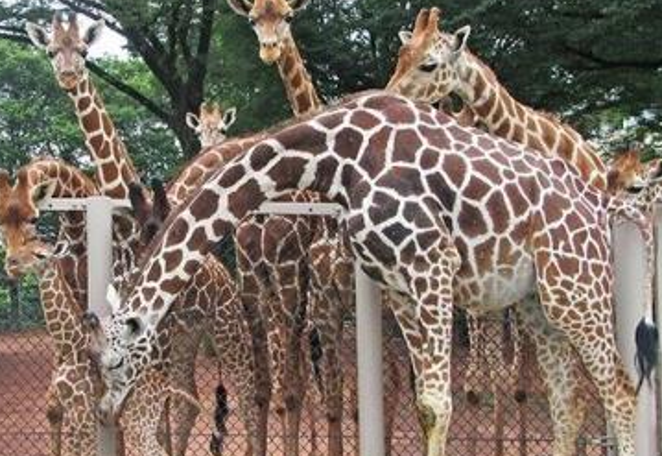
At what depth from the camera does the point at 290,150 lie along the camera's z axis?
5.99m

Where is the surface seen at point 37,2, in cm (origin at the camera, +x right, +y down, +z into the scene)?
(-576, -442, 2168)

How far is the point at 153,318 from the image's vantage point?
5802 mm

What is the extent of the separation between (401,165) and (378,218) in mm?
338

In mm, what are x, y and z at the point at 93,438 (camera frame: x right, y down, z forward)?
(-1358, 1203, 6215)

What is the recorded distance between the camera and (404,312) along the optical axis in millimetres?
5939

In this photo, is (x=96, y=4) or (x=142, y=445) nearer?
(x=142, y=445)

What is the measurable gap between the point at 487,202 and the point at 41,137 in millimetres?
27732

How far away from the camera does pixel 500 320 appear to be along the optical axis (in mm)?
8664

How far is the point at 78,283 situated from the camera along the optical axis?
7434 mm

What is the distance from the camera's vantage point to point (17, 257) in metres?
6.24

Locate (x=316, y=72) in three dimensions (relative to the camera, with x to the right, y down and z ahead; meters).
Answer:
(-0.25, -2.70, 18.97)

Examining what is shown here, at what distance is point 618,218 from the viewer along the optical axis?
6305mm

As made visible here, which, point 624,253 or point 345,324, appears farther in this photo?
point 345,324

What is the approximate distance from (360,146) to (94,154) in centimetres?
248

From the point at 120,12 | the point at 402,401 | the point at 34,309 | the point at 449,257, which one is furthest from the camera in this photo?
the point at 120,12

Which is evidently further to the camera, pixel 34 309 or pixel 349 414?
pixel 349 414

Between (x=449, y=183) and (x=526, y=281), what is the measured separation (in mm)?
702

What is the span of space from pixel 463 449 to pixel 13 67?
2706cm

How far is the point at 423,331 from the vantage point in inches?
226

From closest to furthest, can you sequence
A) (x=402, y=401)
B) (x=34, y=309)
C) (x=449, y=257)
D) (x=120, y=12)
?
(x=449, y=257) → (x=34, y=309) → (x=402, y=401) → (x=120, y=12)

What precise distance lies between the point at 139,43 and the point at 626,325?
17220mm

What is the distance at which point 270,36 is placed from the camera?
327 inches
